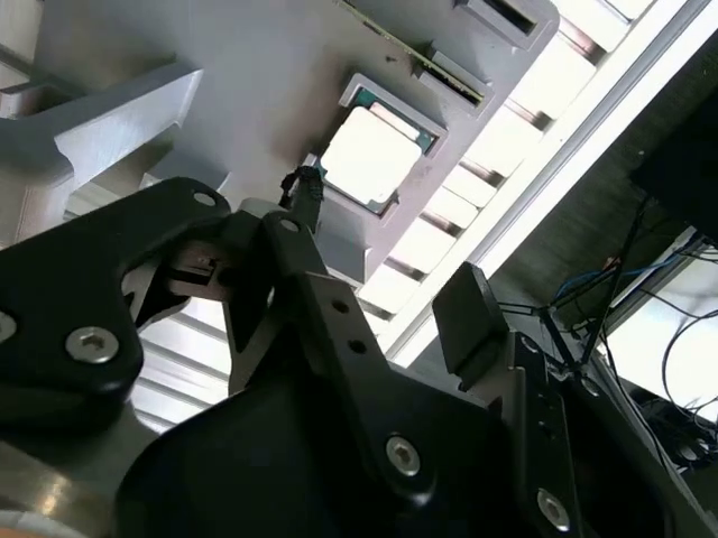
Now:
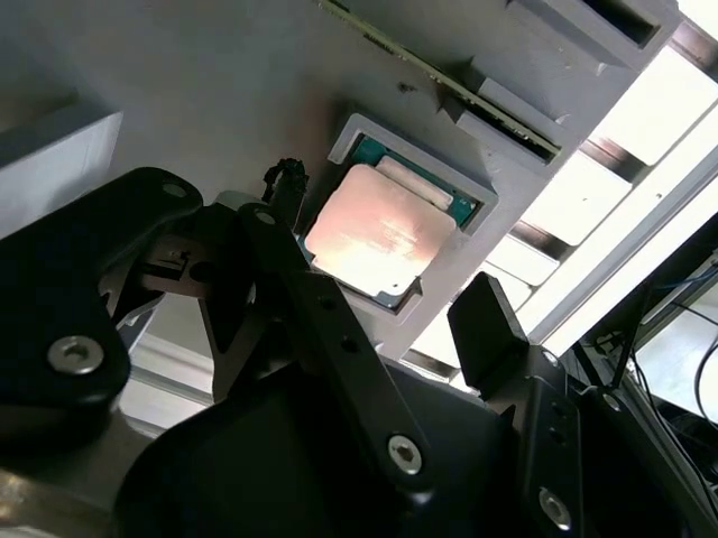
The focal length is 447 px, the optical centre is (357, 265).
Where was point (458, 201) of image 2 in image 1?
[422, 135]
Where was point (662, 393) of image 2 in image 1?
[634, 379]
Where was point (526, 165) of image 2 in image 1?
[464, 108]
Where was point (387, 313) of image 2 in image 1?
[374, 217]
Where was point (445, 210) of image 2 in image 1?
[414, 140]
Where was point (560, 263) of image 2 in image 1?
[497, 190]
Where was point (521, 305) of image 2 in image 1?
[469, 224]
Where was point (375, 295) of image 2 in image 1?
[366, 203]
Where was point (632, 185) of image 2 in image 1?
[543, 133]
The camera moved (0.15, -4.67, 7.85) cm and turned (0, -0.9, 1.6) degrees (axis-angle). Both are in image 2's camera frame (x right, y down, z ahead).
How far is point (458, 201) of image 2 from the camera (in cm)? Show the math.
Same point in image 1: (422, 135)
Lens distortion: small
Corrected for the turn = (422, 135) rotated by (0, 0.9, -1.6) degrees = (426, 133)
Disparity in y = 133 - 201 = -68 px
Pixels from centre = 133 - 265 = -132 px
Depth = (focal length * move down - pixels from centre * move ahead) / disparity = (447 * (-4.67) - (-132) * 7.85) / (-68) = (-2087.49 - (-1036.2)) / (-68) = -1051.29 / (-68) = 15.5 cm
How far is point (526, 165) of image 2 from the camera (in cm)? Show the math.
Same point in image 1: (464, 108)
Lens distortion: small
Corrected for the turn = (464, 108) rotated by (0, 0.9, -1.6) degrees = (467, 104)
Disparity in y = 104 - 165 = -61 px
Pixels from centre = 104 - 265 = -161 px
Depth = (focal length * move down - pixels from centre * move ahead) / disparity = (447 * (-4.67) - (-161) * 7.85) / (-61) = (-2087.49 - (-1263.85)) / (-61) = -823.64 / (-61) = 13.5 cm
